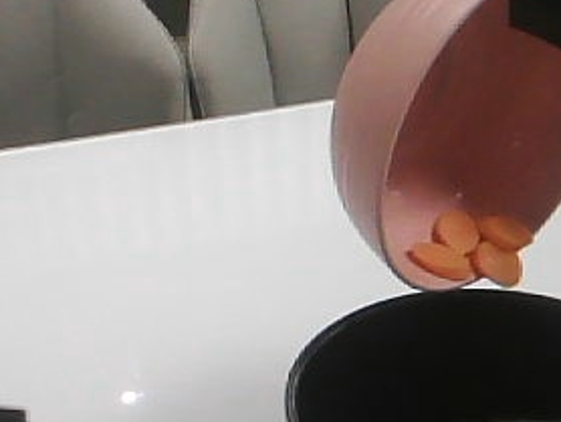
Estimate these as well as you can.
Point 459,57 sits 40.4 cm from the camera.
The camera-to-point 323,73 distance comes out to 126.3 cm.
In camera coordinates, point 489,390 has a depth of 47.8 cm.
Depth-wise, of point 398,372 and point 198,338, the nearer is point 398,372.
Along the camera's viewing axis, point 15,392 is 55.2 cm out.
